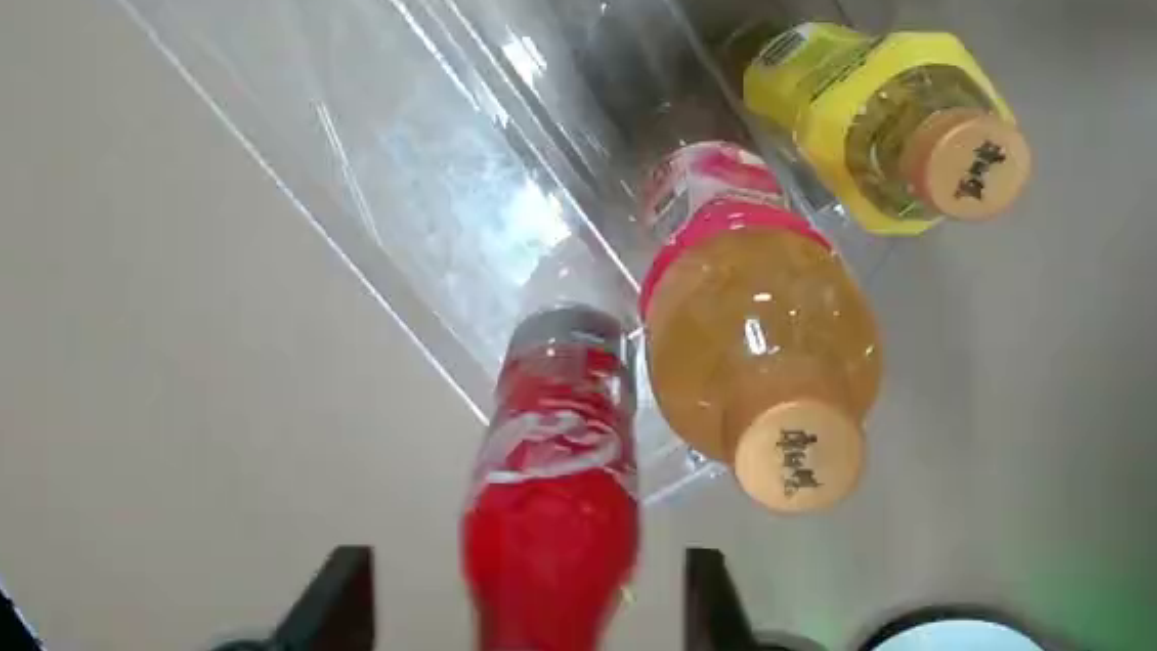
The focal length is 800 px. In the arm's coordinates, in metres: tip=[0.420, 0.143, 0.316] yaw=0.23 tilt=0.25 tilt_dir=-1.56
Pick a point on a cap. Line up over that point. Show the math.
Cap: at (965, 158)
Where the gripper would land: (580, 318)
Offset right in the picture: about 0.110 m
Offset up in the picture: about 0.067 m
Picture right, in the arm's axes = (cos(yaw), sin(yaw)) = (cos(0.23), sin(0.23)) = (0.974, 0.228)
Picture up, in the arm's axes = (-sin(yaw), cos(yaw)) = (-0.228, 0.974)
Move = offset right * picture right + offset up * picture up = 0.110 * (0.974, 0.228) + 0.067 * (-0.228, 0.974) = (0.092, 0.090) m
New position = tip + move = (0.420, 0.143) + (0.092, 0.090) = (0.512, 0.233) m
Distance to move = sqrt(0.092^2 + 0.090^2) = 0.129 m
Lined up to begin with (within 0.02 m)? 0.129 >= 0.02, so no
